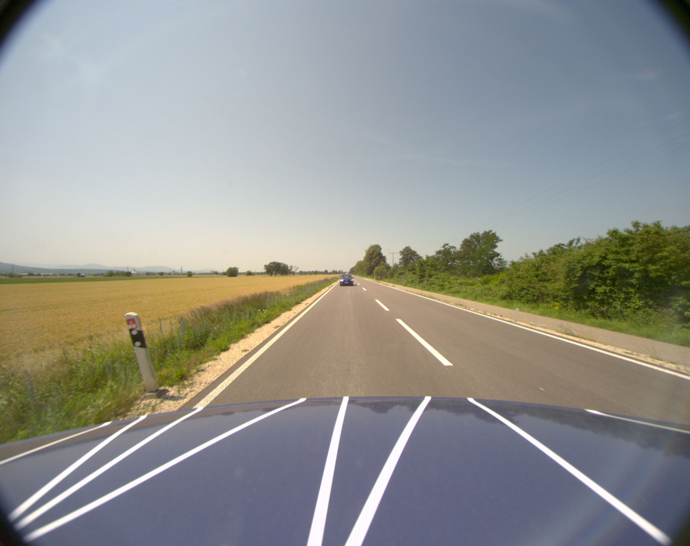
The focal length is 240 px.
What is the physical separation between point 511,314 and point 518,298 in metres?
3.43

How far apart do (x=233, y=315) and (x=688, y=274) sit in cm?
1375

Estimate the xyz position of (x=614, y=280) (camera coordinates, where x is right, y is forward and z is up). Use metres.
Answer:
(9.57, 8.65, -0.15)

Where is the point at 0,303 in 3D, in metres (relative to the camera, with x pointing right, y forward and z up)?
(-26.79, 18.75, -2.17)

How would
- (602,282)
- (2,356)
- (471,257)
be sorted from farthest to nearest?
1. (471,257)
2. (602,282)
3. (2,356)

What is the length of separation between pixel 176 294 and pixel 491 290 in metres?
29.9

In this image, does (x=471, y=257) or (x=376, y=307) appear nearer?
(x=376, y=307)

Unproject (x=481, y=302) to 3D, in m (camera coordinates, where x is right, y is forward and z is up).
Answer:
(8.57, 15.34, -1.67)

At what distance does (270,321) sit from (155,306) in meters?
12.2

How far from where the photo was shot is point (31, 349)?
706 centimetres

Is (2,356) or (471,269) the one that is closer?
(2,356)

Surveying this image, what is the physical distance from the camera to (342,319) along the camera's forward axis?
8.89 m

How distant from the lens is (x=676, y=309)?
22.8ft

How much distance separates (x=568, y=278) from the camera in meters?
9.74

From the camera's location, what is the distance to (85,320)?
37.6ft

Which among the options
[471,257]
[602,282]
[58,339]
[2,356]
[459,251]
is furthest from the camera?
[459,251]

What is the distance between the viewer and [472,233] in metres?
67.9

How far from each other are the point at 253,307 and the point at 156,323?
15.1 feet

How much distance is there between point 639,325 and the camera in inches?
302

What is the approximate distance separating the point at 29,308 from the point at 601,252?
3134cm

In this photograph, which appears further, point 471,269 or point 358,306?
point 471,269

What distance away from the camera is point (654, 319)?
7.52 meters

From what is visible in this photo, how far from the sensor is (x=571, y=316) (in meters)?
10.0
